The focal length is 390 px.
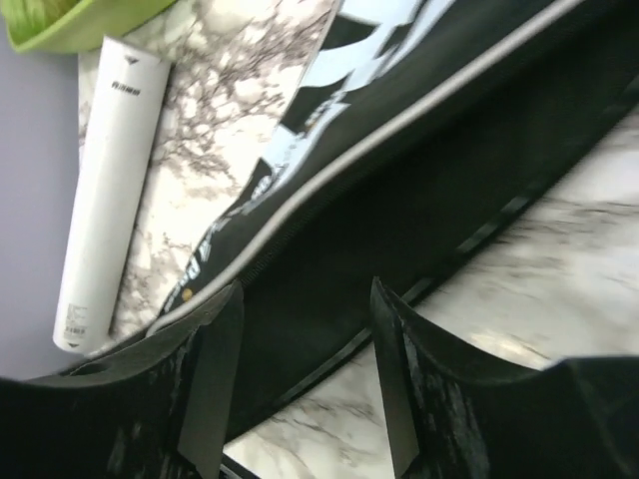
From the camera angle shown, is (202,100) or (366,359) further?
(202,100)

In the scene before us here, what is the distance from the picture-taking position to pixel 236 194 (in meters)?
0.374

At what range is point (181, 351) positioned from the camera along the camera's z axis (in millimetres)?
86

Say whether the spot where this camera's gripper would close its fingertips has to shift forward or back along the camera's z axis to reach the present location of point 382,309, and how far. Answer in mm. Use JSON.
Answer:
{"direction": "back", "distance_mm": 25}

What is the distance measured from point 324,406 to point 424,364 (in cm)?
26.9

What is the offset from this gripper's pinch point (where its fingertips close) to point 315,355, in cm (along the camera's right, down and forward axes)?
(0.1, 6.3, 13.3)

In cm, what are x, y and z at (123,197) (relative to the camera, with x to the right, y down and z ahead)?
(-23.1, -5.2, 45.2)

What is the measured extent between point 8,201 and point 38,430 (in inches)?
26.23

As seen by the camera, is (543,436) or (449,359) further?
(449,359)

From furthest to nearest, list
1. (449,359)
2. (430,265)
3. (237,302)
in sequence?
(430,265), (237,302), (449,359)

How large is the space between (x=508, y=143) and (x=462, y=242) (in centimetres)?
6.1

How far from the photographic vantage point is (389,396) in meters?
0.114

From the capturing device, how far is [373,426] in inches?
11.51

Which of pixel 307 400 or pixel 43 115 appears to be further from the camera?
pixel 43 115

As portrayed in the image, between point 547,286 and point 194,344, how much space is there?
20.0 centimetres

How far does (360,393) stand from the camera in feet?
0.977

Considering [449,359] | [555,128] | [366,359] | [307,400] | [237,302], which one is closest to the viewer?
[449,359]

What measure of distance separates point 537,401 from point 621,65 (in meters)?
0.210

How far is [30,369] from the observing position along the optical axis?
23.97 inches

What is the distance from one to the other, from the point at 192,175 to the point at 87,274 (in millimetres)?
194

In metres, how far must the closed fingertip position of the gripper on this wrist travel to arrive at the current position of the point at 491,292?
0.140

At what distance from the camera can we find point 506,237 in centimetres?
22.9

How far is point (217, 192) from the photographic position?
392 mm

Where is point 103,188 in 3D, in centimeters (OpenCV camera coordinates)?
(-24.4, -6.0, 43.4)

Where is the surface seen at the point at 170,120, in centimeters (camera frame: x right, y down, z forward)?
(-17.1, -13.6, 43.7)

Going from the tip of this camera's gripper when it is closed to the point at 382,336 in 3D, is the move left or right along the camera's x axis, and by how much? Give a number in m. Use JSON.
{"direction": "right", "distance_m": 0.025}

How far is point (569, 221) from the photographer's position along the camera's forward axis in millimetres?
210
